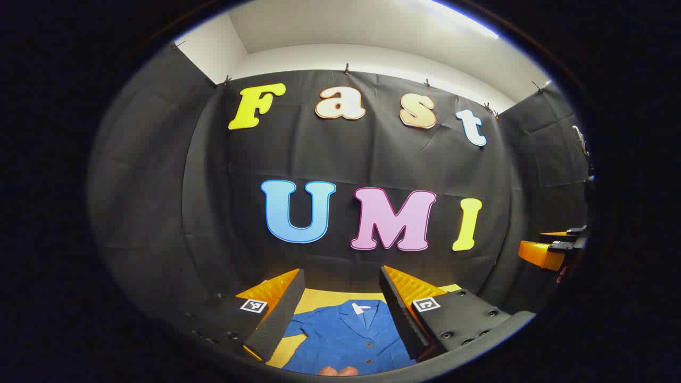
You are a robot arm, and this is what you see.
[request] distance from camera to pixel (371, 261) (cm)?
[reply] 72.1 cm
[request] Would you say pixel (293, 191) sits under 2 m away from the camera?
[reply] yes
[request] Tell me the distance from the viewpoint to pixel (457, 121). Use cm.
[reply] 67.1 cm
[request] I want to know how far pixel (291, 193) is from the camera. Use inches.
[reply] 28.2 in
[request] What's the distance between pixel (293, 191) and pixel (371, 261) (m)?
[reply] 0.505 m
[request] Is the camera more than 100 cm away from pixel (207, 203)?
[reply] no
